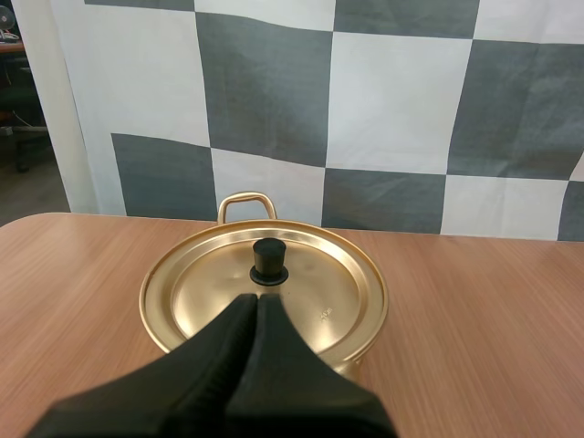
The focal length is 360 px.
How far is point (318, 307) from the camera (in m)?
0.23
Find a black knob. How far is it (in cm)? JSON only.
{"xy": [268, 273], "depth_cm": 24.1}
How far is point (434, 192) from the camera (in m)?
0.46
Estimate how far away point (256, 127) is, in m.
0.45
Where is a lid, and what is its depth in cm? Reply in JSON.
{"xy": [329, 285], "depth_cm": 25.8}
